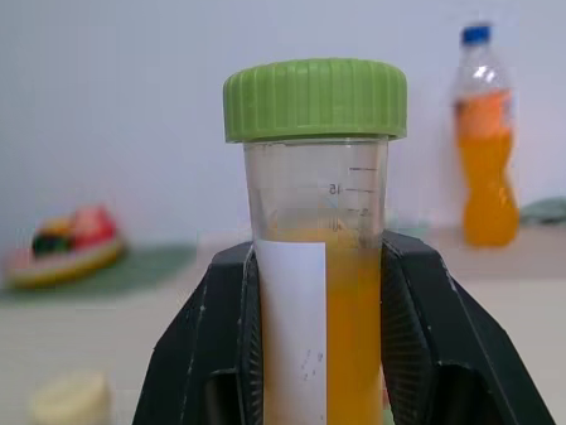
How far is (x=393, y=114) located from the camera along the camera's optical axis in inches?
3.30

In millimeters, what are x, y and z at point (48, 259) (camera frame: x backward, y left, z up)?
(-760, 360, -72)

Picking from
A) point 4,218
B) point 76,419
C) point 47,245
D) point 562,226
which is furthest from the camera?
point 4,218

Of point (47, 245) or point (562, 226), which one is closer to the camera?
point (562, 226)

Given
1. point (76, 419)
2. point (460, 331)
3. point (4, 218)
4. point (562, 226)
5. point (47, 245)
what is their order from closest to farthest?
point (460, 331) < point (76, 419) < point (562, 226) < point (47, 245) < point (4, 218)

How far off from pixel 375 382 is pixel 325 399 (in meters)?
0.012

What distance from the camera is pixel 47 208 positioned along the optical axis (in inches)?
35.72

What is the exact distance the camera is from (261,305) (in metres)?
0.091

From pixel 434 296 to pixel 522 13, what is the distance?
2.067 feet

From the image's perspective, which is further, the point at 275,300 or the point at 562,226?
the point at 562,226

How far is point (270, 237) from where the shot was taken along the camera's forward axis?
0.288 ft

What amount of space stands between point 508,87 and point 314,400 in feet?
1.820

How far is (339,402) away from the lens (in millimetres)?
89

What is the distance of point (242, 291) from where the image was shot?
0.081 metres

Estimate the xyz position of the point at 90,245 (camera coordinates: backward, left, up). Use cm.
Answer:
(-80.7, 31.2, -5.4)

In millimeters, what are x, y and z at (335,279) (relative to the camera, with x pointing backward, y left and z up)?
(-85, -9, -12)

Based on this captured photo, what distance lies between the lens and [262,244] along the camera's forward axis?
89mm

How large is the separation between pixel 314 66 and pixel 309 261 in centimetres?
3.1

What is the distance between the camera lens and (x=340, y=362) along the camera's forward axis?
8.8 centimetres

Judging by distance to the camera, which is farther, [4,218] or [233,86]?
[4,218]

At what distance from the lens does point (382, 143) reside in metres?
0.087

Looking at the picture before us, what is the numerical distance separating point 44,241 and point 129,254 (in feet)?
0.450
